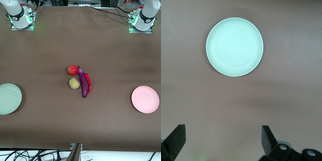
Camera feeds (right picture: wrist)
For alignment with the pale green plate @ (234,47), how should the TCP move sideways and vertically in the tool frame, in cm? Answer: right 1.8 cm and up 15.4 cm
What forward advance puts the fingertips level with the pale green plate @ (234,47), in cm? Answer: around 38.3 cm
